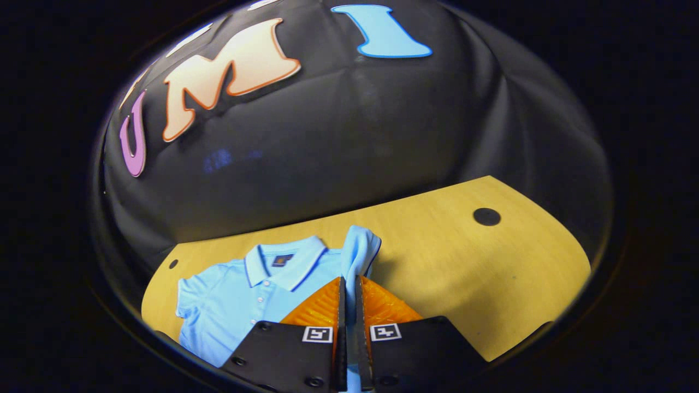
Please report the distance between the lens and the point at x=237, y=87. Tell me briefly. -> Maybe 20.6 centimetres.
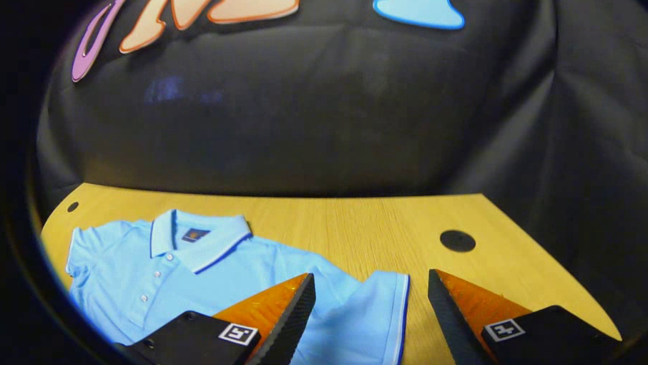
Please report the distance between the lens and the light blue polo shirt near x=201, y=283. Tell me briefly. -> Maybe 20.7 centimetres.
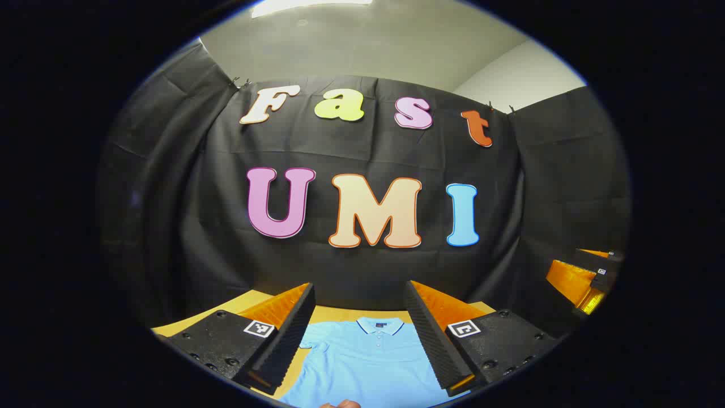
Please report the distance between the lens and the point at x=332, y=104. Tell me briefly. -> Maybe 74.4 centimetres.
